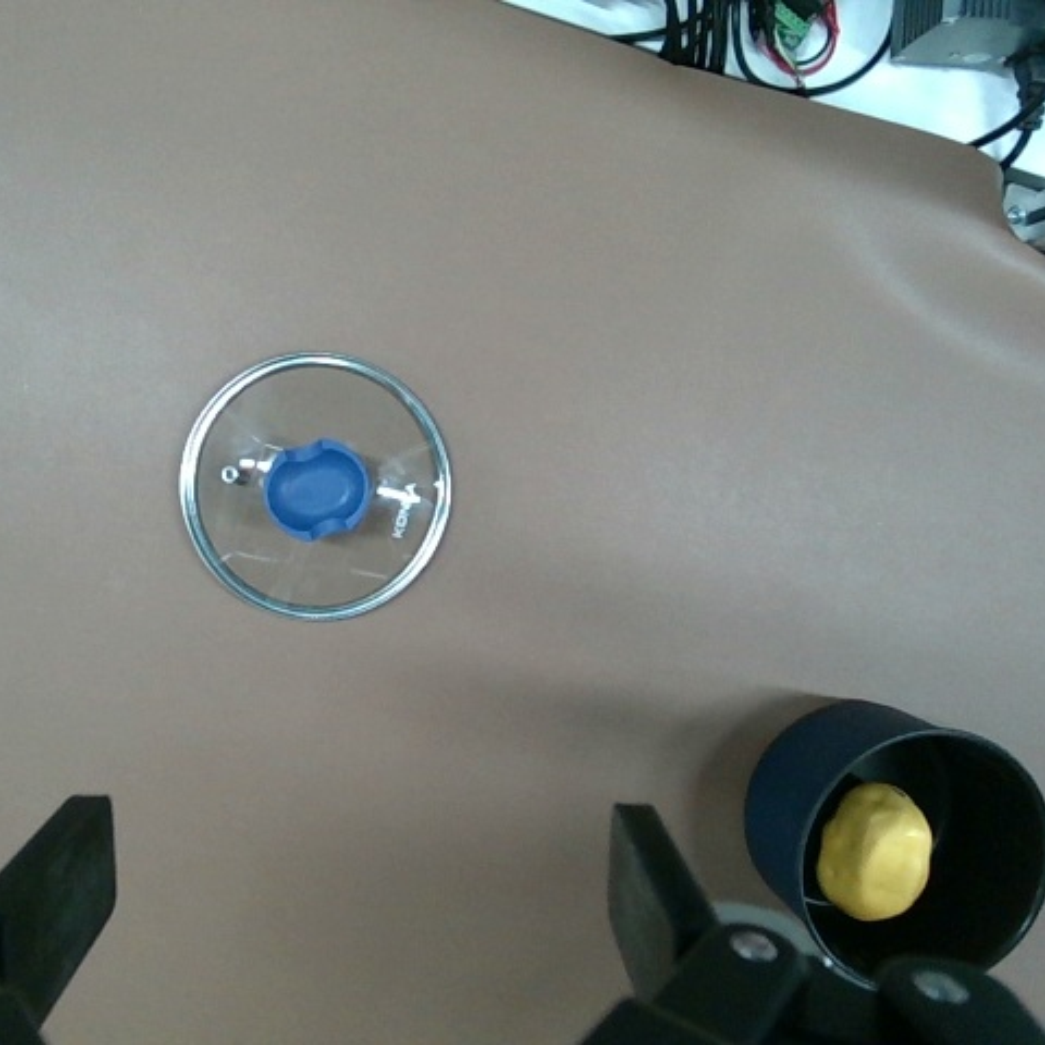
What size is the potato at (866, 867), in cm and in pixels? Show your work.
Physical span ≈ 8.6 cm
Edge pixels: (839, 909), (911, 801)
Span in pixels = √((911 - 839)² + (909 - 801)²) = 130 px
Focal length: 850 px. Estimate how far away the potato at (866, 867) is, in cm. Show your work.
Distance = focal length · physical span / span in pixels = 850 · 8.6 / 130 = 56.2 cm
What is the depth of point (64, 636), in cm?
54.1
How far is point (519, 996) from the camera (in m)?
0.588
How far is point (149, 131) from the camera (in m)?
0.523
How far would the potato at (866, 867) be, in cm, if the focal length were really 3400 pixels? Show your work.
Distance = focal length · physical span / span in pixels = 3400 · 8.6 / 130 = 224.9 cm
